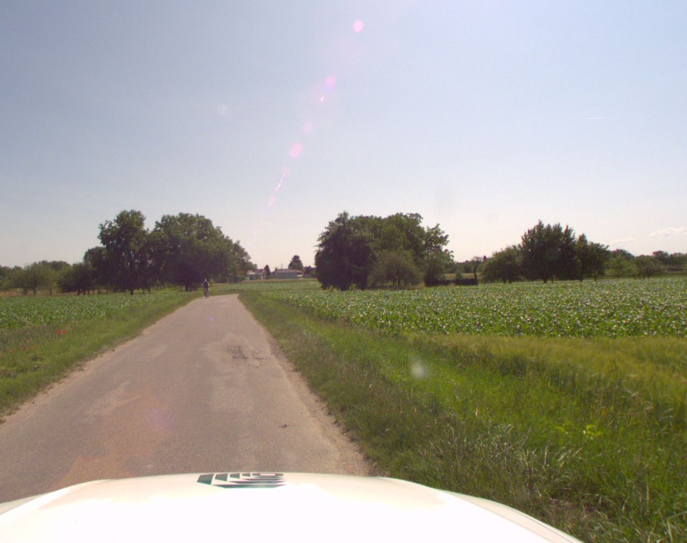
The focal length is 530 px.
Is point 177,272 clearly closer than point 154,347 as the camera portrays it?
No

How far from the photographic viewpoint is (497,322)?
17537 mm

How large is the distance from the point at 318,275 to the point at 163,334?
2127 inches

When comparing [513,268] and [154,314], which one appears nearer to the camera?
[154,314]

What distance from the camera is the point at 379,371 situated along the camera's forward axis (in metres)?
6.85

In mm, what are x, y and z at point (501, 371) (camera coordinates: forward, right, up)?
(8247, 2160, -1416)

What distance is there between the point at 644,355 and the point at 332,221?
204ft

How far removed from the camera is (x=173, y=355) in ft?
32.3

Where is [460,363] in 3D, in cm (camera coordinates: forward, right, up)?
(865, 168, -140)

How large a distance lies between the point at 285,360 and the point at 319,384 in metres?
2.52

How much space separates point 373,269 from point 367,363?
65.2m

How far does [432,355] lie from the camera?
29.8 ft

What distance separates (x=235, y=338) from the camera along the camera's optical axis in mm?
12763

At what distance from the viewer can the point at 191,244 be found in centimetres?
7417

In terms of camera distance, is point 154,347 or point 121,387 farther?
point 154,347

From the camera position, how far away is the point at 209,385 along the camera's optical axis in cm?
733

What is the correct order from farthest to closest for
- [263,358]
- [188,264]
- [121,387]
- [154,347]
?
[188,264]
[154,347]
[263,358]
[121,387]

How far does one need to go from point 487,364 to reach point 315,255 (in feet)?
202

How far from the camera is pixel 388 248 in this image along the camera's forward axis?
70.0m

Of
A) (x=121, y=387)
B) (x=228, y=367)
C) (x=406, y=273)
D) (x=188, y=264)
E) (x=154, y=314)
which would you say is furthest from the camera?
(x=188, y=264)

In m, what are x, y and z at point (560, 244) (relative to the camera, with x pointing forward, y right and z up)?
(83.70, 29.64, 3.81)

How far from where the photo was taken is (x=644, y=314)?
848 inches

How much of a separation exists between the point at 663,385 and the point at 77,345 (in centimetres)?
1018
